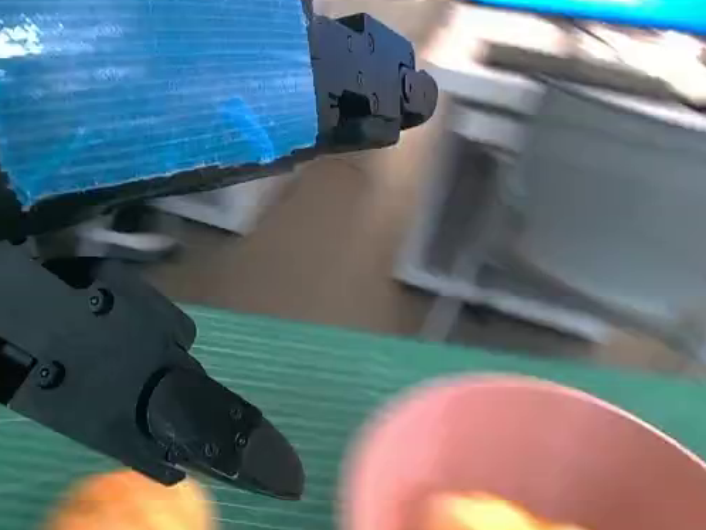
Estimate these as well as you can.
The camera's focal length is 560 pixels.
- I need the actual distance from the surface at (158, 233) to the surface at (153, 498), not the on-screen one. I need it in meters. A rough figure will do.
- 1.70 m
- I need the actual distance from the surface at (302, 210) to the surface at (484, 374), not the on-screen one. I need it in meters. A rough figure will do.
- 1.70 m
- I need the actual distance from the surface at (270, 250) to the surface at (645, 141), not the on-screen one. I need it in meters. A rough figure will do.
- 1.22 m
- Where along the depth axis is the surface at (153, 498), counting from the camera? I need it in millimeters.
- 267 mm
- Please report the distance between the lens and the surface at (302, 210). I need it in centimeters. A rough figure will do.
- 212 cm
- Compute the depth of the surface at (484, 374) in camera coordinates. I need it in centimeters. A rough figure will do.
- 47 cm
